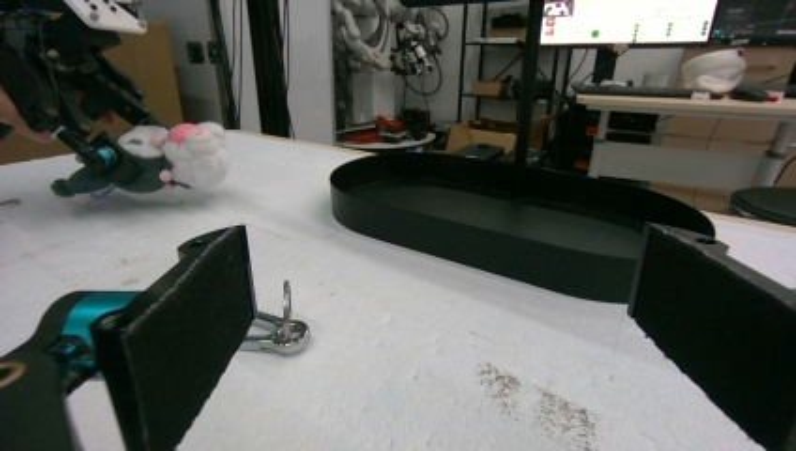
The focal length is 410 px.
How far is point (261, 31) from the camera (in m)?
1.360
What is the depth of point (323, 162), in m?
0.515
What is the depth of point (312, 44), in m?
2.445
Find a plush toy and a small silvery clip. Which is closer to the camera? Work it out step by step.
Plush toy: at (177, 156), depth ≈ 33.4 cm
Small silvery clip: at (282, 339), depth ≈ 19.0 cm
Compare the depths: 19.0 < 33.4
Answer: small silvery clip
